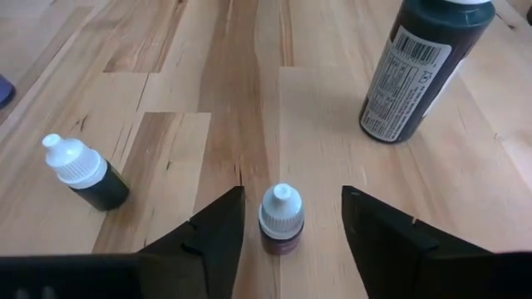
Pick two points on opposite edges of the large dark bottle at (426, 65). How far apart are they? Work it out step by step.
Physical size ≈ 3.4 cm
Opposite edges: (388, 39), (449, 81)
Size in pixels = √((449 - 388)² + (81 - 39)²) = 74 px
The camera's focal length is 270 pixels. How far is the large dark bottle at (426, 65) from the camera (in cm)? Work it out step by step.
Depth = focal length × physical size / size in pixels = 270 × 3.4 / 74 = 12.4 cm
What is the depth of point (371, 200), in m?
0.089
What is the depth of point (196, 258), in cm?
5.6
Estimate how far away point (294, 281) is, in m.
0.117
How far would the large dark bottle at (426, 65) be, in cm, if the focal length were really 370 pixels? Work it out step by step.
Depth = focal length × physical size / size in pixels = 370 × 3.4 / 74 = 17.0 cm
